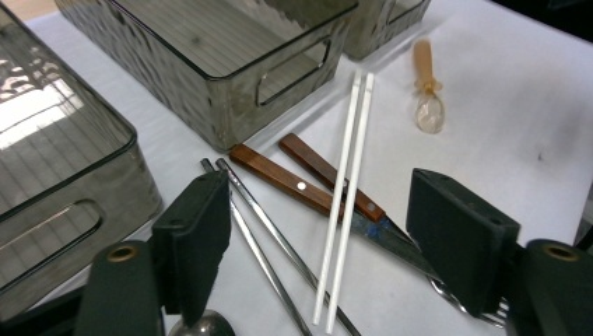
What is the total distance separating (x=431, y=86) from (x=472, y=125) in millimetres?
55

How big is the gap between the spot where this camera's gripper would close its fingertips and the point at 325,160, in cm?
12.5

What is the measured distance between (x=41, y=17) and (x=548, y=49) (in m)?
0.60

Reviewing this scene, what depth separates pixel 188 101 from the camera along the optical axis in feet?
0.72

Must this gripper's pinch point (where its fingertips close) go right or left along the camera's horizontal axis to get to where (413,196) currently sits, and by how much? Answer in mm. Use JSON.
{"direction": "right", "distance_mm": 27}

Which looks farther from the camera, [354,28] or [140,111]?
[354,28]

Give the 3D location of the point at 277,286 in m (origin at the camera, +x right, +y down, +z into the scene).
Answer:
(-0.012, 0.074, 0.191)

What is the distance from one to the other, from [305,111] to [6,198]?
0.741ft

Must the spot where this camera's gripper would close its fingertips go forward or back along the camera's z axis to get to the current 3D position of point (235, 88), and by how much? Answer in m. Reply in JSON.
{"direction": "forward", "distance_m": 0.077}

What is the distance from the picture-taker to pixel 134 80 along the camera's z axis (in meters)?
0.27

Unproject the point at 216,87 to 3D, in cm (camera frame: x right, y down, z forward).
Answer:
(-4.8, -4.8, 18.0)

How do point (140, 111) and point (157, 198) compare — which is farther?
point (140, 111)

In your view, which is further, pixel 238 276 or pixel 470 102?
pixel 470 102

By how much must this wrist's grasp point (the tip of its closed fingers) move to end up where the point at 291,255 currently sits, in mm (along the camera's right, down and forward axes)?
(-13, 51, 89)

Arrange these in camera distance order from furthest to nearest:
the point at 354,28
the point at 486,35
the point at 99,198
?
1. the point at 486,35
2. the point at 354,28
3. the point at 99,198

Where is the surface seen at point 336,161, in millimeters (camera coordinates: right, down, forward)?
(33, -6, 252)

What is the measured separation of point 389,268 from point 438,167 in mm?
106

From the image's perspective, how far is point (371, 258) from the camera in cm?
21.0

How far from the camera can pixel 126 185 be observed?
0.16 meters

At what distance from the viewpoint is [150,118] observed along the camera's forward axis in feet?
0.82

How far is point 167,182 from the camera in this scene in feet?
0.72

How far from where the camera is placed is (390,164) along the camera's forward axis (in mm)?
256

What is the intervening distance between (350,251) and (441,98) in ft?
0.65

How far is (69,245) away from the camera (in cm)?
15.8

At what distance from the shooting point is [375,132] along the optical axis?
275mm

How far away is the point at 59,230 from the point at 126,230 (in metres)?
0.04

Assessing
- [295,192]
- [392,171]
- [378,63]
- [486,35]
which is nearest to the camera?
[295,192]
